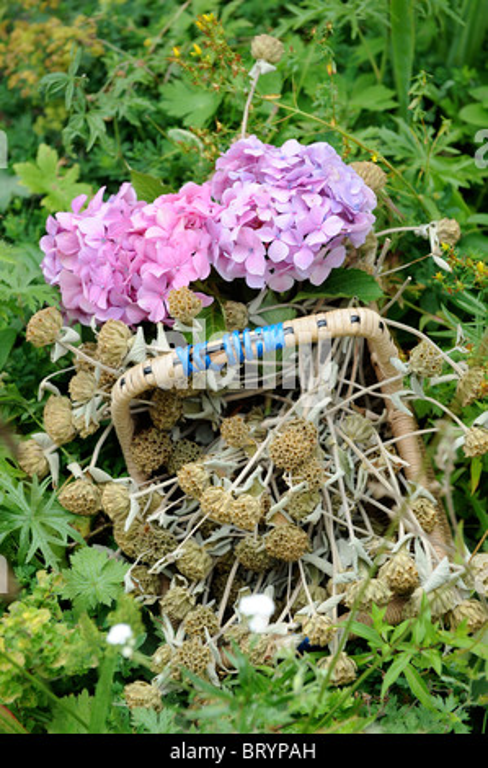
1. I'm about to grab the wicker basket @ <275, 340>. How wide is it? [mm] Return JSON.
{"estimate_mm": 247}
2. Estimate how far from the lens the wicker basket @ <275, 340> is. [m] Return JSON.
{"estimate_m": 1.108}
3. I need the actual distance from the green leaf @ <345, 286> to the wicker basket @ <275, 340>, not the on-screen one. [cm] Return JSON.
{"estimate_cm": 12.3}
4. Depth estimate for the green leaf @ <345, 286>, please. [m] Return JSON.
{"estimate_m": 1.197}
